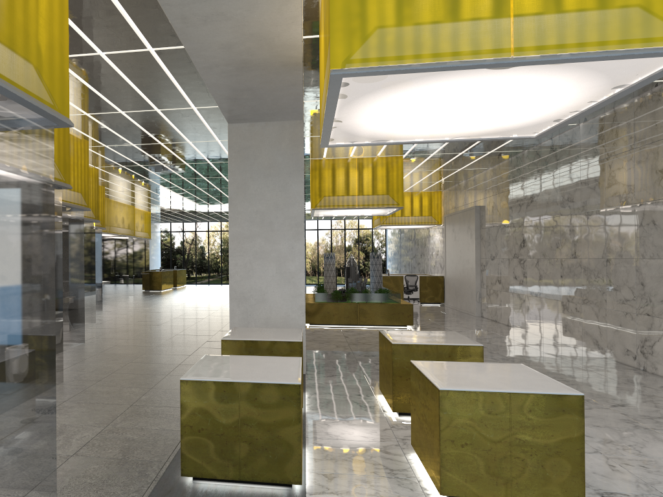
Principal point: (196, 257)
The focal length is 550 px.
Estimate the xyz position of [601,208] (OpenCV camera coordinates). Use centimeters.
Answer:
(982, -119, 1340)

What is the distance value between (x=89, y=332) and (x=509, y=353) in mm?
12292

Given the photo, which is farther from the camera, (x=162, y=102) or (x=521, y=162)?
(x=521, y=162)

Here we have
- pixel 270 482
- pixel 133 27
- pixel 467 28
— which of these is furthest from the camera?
pixel 133 27

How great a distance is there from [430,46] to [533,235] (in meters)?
15.2

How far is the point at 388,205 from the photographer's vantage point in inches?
742

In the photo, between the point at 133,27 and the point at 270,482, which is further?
the point at 133,27

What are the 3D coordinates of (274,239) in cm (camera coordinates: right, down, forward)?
(165, -37, 1177)

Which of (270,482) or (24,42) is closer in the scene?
(24,42)

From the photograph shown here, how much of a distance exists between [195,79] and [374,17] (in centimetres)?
603

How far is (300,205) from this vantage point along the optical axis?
11671mm

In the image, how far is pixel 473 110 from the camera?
6434 millimetres

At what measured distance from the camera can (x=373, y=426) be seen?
799cm

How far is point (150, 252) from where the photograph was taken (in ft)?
162

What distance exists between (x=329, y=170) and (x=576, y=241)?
756 centimetres

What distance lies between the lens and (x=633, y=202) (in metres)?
12.1

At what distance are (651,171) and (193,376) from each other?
11368 mm

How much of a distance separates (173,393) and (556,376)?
7.89 meters

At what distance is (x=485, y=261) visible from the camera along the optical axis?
22.1 m

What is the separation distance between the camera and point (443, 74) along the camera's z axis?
16.9ft

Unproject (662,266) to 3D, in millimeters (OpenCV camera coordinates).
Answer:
(9388, 190, 11162)

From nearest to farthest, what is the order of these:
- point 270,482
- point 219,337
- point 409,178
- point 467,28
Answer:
point 467,28, point 270,482, point 219,337, point 409,178

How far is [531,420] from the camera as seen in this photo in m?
5.28
